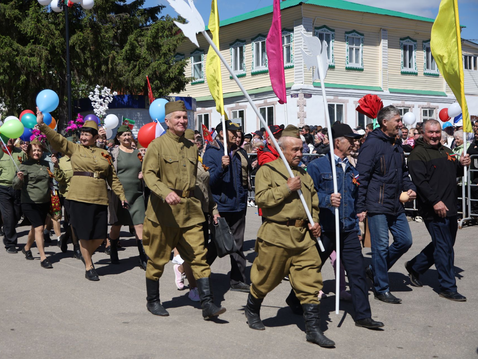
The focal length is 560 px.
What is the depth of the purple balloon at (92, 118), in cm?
953.1
